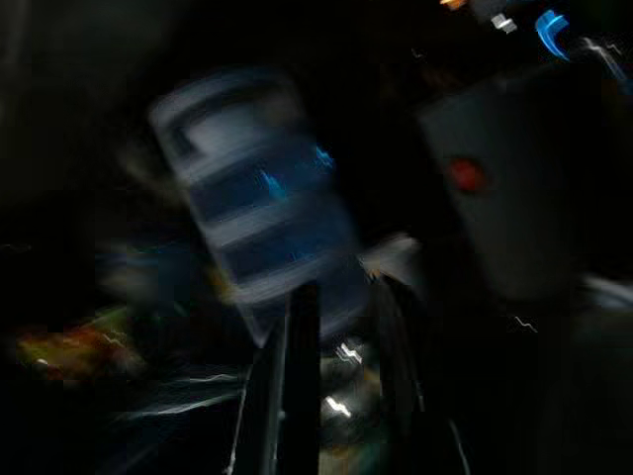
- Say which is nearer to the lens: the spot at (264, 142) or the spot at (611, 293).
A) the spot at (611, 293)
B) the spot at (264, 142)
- A
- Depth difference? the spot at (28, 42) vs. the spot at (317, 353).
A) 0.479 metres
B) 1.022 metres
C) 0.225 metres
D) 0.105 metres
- A
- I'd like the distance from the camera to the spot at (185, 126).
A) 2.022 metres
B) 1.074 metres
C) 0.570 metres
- C
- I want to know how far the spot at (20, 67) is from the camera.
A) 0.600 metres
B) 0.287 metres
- A
